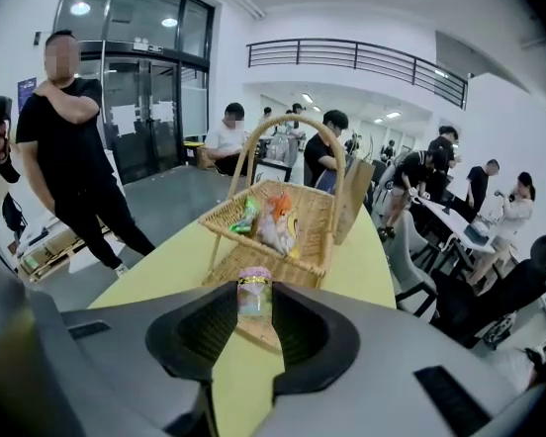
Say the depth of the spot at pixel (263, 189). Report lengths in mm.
~300 millimeters
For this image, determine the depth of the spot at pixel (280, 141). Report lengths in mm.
~513 millimeters
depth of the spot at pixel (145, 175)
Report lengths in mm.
~2448 millimeters
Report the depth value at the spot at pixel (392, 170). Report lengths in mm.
~1713 millimeters
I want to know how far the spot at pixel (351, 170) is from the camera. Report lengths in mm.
~389 millimeters
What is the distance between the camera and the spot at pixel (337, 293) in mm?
~352 millimeters
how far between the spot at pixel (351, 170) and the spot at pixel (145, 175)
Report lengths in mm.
~3631 millimeters
